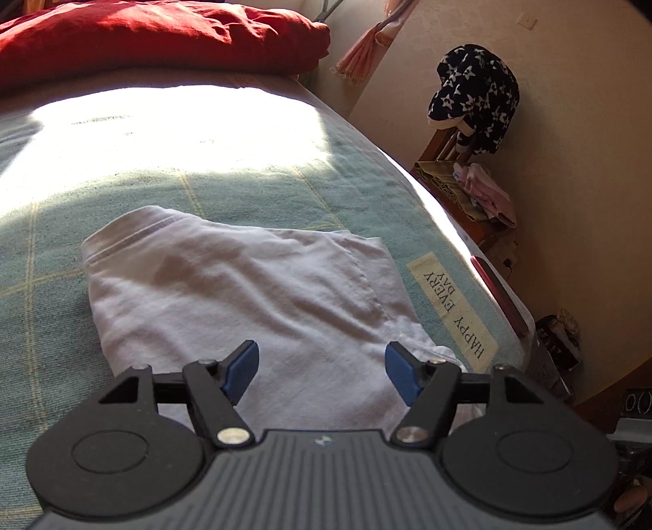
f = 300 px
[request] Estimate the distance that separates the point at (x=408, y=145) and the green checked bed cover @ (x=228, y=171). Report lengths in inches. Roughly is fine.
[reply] Around 56 inches.
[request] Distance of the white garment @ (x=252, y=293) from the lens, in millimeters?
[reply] Around 208 millimeters.
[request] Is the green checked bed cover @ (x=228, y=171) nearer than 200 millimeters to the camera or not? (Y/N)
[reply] N.
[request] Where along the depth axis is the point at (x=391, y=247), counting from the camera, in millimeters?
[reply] Around 365 millimeters.
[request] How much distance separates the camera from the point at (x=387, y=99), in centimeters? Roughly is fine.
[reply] Around 150 centimeters.
